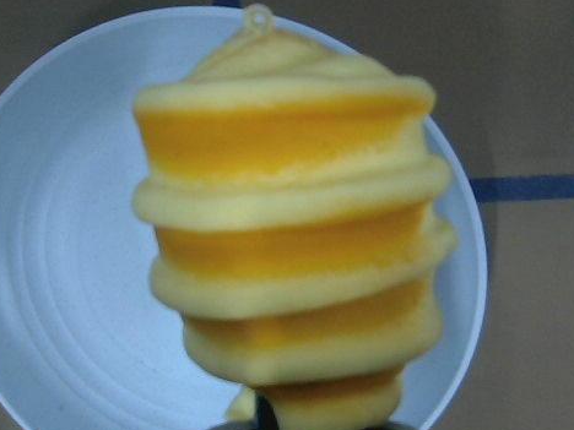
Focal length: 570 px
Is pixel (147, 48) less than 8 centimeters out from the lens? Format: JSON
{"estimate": false}
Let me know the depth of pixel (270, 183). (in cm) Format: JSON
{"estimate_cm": 10.3}
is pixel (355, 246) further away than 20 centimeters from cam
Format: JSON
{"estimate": false}
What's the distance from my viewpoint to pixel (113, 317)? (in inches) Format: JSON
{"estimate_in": 9.7}
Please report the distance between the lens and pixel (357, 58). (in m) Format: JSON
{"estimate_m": 0.118}
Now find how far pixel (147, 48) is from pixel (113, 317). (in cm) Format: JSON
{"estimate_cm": 11.7}
